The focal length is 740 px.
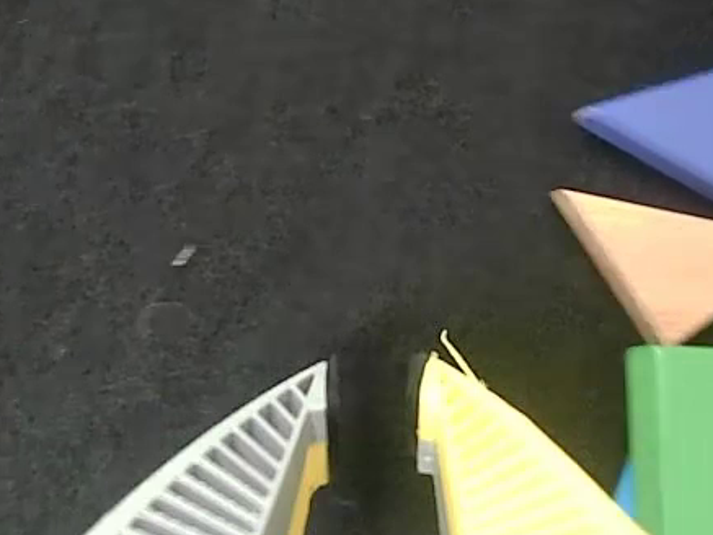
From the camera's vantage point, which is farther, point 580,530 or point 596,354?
point 596,354

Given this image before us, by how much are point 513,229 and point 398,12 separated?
4.6cm

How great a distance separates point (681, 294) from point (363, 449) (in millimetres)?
64

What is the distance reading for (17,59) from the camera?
13.5 cm

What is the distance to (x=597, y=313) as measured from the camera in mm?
137

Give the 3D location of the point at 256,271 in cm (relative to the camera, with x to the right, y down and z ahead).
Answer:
(-1.8, 0.1, 13.6)

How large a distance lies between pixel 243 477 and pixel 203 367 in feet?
0.123

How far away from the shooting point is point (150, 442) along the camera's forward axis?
0.134 metres

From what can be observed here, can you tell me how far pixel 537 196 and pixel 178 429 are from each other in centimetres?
7.8

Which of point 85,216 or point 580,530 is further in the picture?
point 85,216

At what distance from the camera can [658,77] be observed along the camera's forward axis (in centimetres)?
13.9

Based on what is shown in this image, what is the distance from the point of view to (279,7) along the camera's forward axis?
13.7cm

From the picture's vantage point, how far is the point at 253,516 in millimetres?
93

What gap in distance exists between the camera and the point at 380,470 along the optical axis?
0.135 meters

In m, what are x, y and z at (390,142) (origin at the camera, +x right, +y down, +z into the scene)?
(0.006, -0.023, 0.137)

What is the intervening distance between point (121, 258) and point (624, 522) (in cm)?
9.3

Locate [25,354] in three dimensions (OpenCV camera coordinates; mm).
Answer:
(-59, 15, 134)

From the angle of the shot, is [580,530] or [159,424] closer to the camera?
[580,530]

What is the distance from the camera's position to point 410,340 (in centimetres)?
13.6

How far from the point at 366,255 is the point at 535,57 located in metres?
0.049

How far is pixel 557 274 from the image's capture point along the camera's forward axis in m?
0.137
